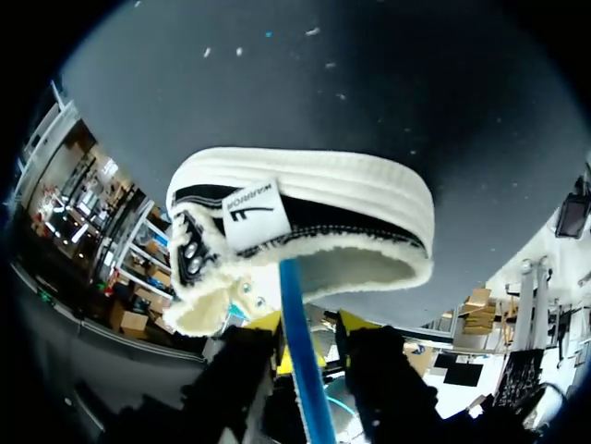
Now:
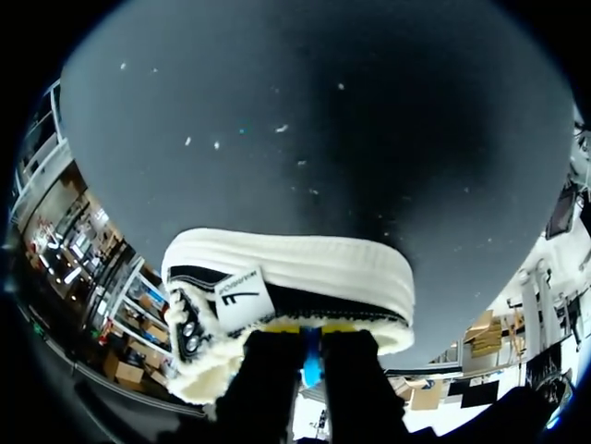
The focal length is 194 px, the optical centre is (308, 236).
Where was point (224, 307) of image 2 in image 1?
[233, 223]
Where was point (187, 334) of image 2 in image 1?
[189, 255]
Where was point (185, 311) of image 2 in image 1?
[188, 232]
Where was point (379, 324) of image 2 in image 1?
[400, 247]
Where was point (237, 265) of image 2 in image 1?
[250, 178]
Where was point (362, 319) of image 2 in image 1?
[383, 238]
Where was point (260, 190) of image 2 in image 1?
[282, 97]
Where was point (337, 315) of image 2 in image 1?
[357, 232]
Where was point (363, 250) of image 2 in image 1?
[387, 168]
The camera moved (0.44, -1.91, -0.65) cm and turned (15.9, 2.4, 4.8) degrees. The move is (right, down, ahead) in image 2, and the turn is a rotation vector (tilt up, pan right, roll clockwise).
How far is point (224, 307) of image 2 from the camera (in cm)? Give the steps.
Match in image 1: (233, 223)
Lens distortion: too large to triangulate
Depth by eye ≈ 10.3 cm
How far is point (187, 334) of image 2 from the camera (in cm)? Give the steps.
Match in image 1: (189, 255)
Lens distortion: too large to triangulate
Depth by eye ≈ 10.4 cm
